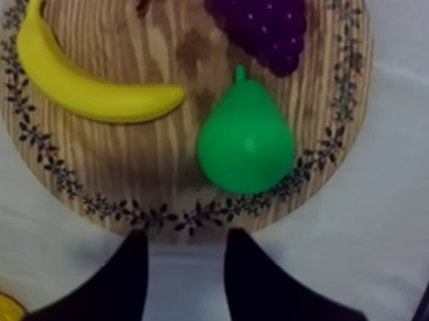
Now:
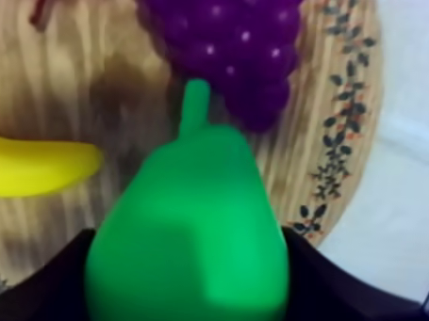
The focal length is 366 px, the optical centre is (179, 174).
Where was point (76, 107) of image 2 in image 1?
[167, 64]
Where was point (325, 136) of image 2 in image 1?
[336, 76]
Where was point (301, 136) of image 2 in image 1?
[319, 76]
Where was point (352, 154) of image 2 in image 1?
[357, 89]
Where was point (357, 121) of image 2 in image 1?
[357, 65]
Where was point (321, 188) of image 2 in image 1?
[338, 114]
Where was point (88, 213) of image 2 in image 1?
[174, 139]
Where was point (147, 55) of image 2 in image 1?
[212, 29]
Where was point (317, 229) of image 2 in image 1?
[340, 145]
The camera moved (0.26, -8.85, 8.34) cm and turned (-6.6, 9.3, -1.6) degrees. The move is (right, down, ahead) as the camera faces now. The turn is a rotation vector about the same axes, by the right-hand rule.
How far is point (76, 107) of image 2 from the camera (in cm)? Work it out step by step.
Same point in image 1: (167, 64)
Lens distortion: small
Without the rotation = (167, 64) rotated by (6.6, -9.3, 1.6) degrees = (109, 12)
Parallax in y = 12 - 107 = -95 px
Pixels from centre = 12 - 174 = -162 px
Depth = (focal length * move down - pixels from centre * move ahead) / parallax = (366 * (-8.85) - (-162) * 8.34) / (-95) = (-3239.1 - (-1351.08)) / (-95) = -1888.02 / (-95) = 19.9 cm
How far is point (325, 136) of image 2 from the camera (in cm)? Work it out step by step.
Same point in image 1: (336, 76)
Lens distortion: too large to triangulate
Depth ~ 19.9 cm
